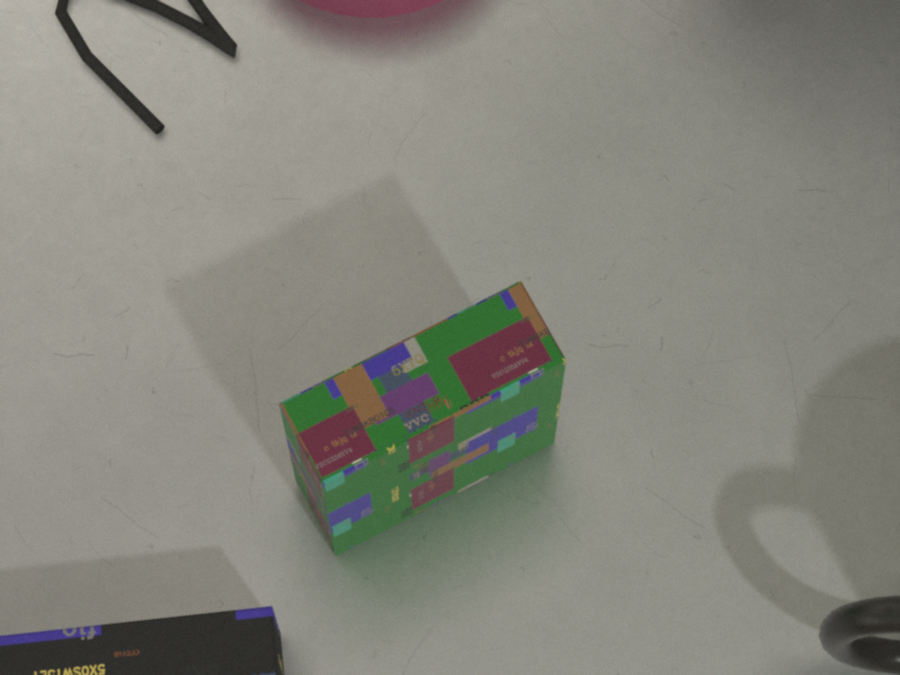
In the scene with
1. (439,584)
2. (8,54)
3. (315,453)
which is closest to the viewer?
(315,453)

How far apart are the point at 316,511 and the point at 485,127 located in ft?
0.46

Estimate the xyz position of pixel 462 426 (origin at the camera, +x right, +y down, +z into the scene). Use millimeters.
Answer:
(3, 24, 731)

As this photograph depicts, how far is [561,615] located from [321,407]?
0.383 ft

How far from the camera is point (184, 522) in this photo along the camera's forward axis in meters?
0.80

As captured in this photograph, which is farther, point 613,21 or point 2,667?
point 613,21

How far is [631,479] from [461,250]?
8.8 cm

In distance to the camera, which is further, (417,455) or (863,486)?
(863,486)

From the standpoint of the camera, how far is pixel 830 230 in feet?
2.71

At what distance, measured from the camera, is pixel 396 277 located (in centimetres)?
82.0

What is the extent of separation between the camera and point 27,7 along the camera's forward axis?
84.7 centimetres

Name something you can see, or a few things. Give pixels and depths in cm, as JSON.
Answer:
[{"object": "box", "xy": [425, 417], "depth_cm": 71.6}]

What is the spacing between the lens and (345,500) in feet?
2.42

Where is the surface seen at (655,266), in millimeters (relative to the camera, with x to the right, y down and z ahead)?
(63, -22, 821)

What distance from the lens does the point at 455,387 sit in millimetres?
719

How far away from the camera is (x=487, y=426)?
74.4 centimetres

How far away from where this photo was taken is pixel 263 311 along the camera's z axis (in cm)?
81.7
